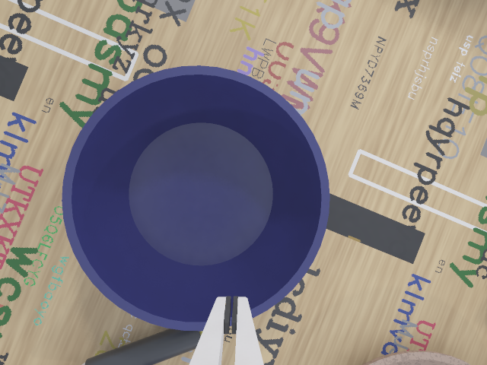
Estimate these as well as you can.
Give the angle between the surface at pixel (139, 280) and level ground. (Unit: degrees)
~72°
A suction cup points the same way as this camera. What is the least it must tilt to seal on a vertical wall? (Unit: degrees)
~84°
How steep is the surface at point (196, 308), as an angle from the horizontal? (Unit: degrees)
~80°
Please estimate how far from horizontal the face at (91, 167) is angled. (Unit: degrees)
~78°
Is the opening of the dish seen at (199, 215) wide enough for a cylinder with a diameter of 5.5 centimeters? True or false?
True
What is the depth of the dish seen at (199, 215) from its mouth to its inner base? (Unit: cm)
~4.3 centimeters
